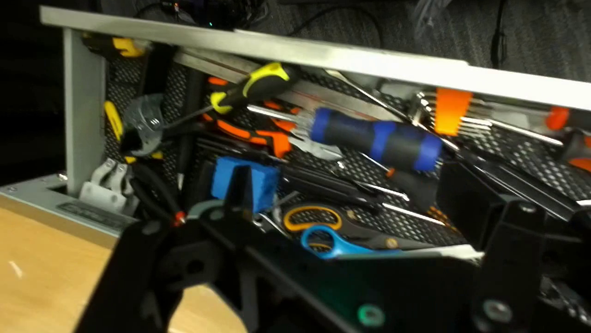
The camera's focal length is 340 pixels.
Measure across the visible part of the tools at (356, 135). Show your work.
Actual size ≈ 19.5 cm
Endpoints: (250, 110), (439, 155)
Size in the image = sqrt((439 - 250)^2 + (155 - 110)^2) = 194 px
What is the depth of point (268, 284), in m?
0.086
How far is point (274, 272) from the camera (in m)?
0.083
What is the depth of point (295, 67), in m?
0.333
